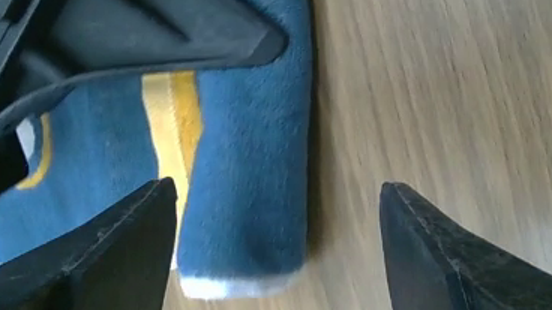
Euclidean distance to the towel @ (227, 132) from fingertips ... 7 cm
